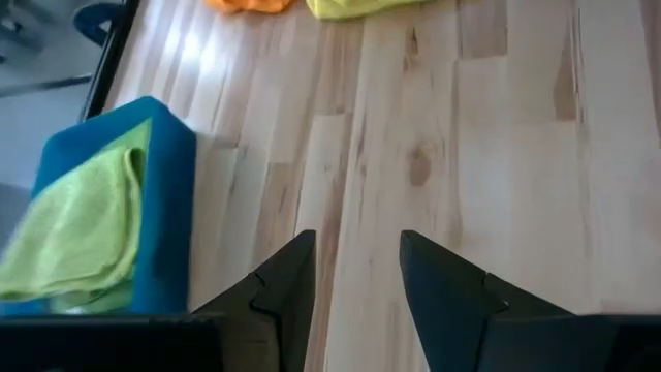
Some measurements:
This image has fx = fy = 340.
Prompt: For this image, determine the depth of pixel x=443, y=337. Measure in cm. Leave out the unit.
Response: 7.6

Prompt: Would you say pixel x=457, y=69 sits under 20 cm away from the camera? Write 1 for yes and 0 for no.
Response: 0

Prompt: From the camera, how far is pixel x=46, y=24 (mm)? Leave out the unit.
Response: 2725

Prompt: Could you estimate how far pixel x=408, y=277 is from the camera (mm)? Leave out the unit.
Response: 97

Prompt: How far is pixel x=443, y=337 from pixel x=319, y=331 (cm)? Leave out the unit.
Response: 22.1

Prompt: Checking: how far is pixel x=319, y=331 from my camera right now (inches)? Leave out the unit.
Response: 10.9

